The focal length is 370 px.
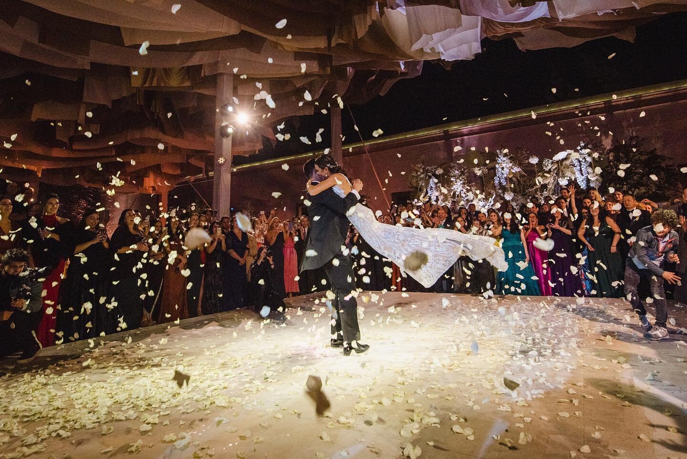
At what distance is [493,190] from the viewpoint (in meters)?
14.8

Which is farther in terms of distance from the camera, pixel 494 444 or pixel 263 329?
pixel 263 329

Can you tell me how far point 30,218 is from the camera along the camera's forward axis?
4613 mm

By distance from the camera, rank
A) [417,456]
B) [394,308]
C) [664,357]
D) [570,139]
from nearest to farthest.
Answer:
[417,456]
[664,357]
[394,308]
[570,139]

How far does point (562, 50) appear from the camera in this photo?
44.3ft

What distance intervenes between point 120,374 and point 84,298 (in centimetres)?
234

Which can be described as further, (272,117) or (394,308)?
(272,117)

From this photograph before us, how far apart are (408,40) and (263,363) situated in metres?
7.27

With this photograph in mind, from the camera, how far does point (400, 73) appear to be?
1048cm

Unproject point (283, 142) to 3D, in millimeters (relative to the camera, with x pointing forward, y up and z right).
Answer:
(23188, 5458, -3794)

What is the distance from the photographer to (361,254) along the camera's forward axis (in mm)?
9617

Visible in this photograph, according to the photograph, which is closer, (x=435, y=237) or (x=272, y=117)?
(x=435, y=237)

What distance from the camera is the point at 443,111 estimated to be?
17.2 meters

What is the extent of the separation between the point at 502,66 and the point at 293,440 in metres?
16.2

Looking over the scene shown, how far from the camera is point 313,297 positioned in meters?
8.13

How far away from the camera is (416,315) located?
231 inches

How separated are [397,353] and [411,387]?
0.97m

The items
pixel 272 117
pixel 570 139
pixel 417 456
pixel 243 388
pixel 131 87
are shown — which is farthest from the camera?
pixel 570 139

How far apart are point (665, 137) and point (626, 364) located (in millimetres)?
13677

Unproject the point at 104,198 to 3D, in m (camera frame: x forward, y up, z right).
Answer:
(25.33, 2.16, -16.43)

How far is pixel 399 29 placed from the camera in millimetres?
7887

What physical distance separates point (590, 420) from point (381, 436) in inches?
51.0

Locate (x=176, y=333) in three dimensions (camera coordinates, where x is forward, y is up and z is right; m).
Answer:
(4.95, -1.40, -2.25)
